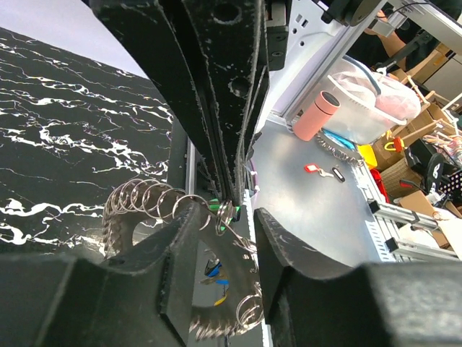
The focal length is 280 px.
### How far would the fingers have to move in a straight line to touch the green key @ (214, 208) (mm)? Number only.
22

